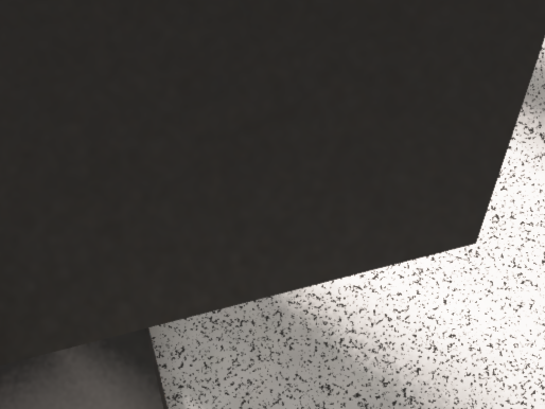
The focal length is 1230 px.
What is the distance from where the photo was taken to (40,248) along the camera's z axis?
45.0 cm

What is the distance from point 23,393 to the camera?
673mm

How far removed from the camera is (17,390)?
2.211 ft

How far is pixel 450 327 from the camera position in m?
0.69

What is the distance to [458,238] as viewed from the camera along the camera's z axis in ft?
1.83

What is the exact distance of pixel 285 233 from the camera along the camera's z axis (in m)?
0.50

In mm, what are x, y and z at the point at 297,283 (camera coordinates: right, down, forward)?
(11, 35, 554)

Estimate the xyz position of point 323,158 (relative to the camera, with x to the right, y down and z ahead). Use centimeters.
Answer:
(1.8, -1.7, 44.4)

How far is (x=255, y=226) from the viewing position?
0.48 metres

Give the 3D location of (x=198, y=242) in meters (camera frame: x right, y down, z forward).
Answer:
(-0.029, 0.015, 0.483)

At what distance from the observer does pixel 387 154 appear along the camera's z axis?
45.5 centimetres

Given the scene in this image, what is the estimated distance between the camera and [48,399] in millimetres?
671
